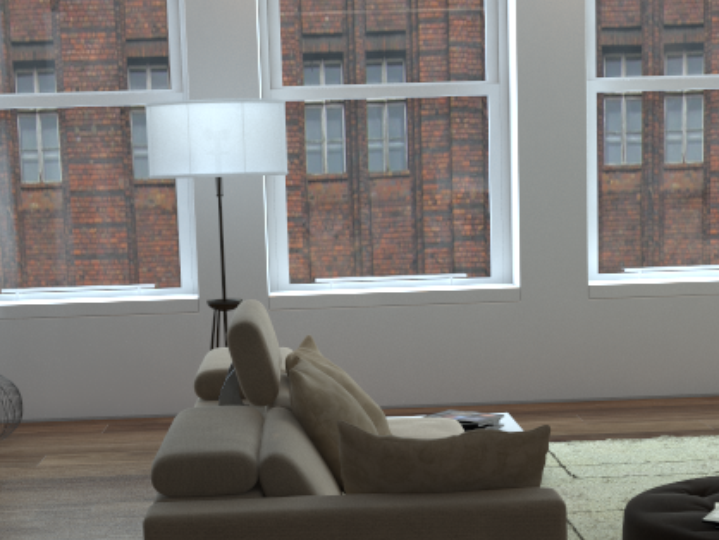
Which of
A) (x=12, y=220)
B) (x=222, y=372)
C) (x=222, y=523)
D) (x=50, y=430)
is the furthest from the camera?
(x=12, y=220)

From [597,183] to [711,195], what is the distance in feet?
2.25

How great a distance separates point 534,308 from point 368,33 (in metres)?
1.87

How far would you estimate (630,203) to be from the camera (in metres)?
9.12

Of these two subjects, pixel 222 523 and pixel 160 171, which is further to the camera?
pixel 160 171

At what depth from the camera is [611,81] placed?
9.06 meters

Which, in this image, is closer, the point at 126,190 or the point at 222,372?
the point at 222,372

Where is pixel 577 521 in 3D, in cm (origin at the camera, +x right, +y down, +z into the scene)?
(83, 96, 575)

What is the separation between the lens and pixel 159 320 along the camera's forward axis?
28.6 ft

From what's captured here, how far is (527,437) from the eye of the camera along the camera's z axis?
3.64 meters

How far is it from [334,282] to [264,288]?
531 mm

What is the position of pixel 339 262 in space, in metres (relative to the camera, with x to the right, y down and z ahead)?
(-0.12, -0.04, 9.08)

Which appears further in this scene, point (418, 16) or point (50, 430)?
point (418, 16)

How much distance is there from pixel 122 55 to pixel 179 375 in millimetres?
1881

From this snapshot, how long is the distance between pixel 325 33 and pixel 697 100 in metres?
2.22

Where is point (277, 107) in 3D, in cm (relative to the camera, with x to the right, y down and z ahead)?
(-40, -79, 763)

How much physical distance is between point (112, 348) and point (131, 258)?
60cm

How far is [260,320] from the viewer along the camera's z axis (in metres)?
4.72

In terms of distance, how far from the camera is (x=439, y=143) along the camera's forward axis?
9.05 meters

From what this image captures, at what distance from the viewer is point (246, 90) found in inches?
341

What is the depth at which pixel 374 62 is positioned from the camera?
9045 mm

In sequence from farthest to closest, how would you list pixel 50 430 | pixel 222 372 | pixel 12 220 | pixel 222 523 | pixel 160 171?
pixel 12 220 → pixel 50 430 → pixel 160 171 → pixel 222 372 → pixel 222 523

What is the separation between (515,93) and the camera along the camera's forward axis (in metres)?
8.78
